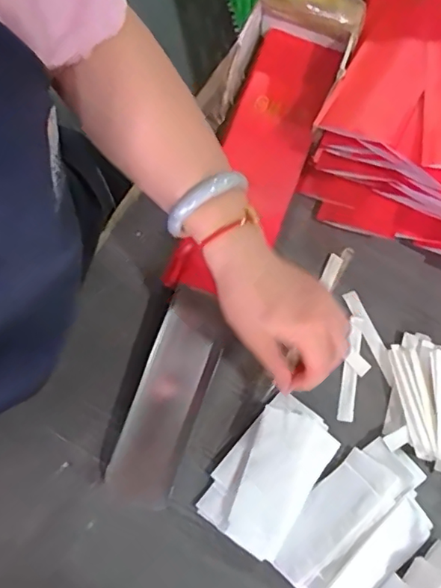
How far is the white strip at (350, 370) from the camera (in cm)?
46.8
